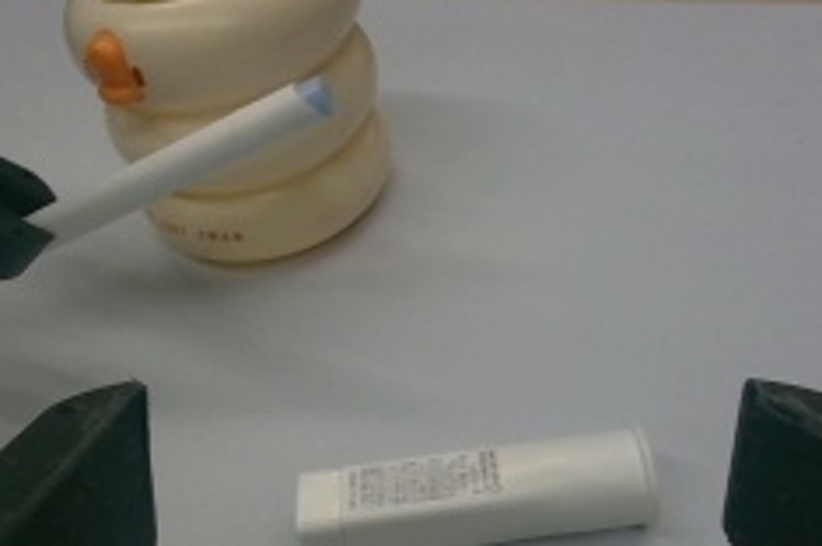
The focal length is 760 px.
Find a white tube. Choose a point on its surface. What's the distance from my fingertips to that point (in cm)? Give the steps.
Where the fingertips would meet: at (429, 420), depth: about 11.2 cm
White tube: at (480, 495), depth: about 18.4 cm
Forward = object depth - fingertip depth = 18.4 - 11.2 = 7.2 cm
Right of the fingertips: about 1.8 cm
Down from the fingertips: about 2.2 cm
Straight-line distance = sqrt(forward^2 + right^2 + down^2) = sqrt(7.2^2 + 1.8^2 + 2.2^2) = 7.7 cm
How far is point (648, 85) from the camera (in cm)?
32.9
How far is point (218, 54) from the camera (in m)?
0.226
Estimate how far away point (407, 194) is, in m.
0.307
